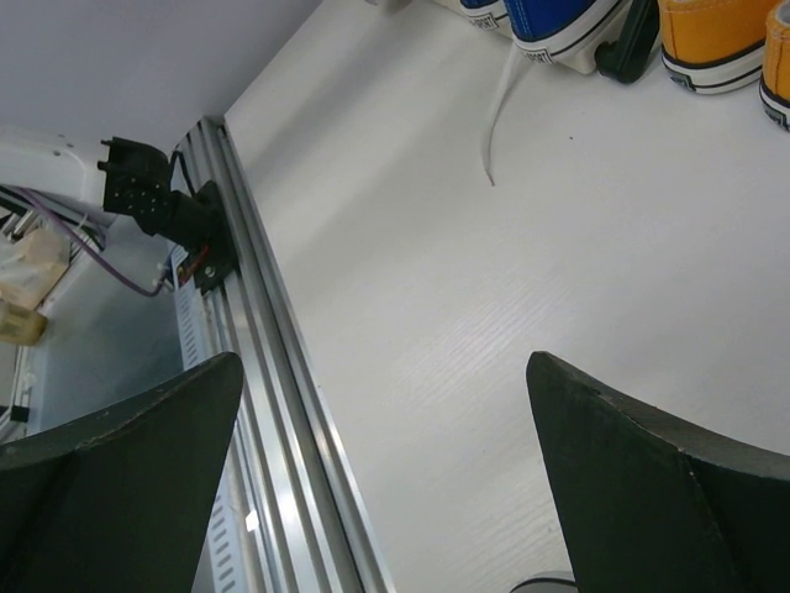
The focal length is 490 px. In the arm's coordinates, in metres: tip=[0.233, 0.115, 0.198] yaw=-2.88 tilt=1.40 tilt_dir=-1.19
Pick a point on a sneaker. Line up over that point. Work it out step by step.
Sneaker: at (711, 37)
Where the gripper would land: (562, 459)
Gap right in the picture ≈ 0.139 m
Gap up in the picture ≈ 0.218 m
Picture right, in the arm's axes = (cos(yaw), sin(yaw)) = (cos(-2.88), sin(-2.88)) = (-0.966, -0.259)
Picture up, in the arm's axes = (-sin(yaw), cos(yaw)) = (0.259, -0.966)
Move = gap right · picture right + gap up · picture up = 0.139 · (-0.966, -0.259) + 0.218 · (0.259, -0.966) = (-0.078, -0.247) m
Goal = tip + move = (0.233, 0.115) + (-0.078, -0.247) = (0.155, -0.132) m
Length of the move = √((-0.078)² + (-0.247)²) = 0.259 m
Lined up before moving (within 0.02 m)? 0.259 ≥ 0.02, so no
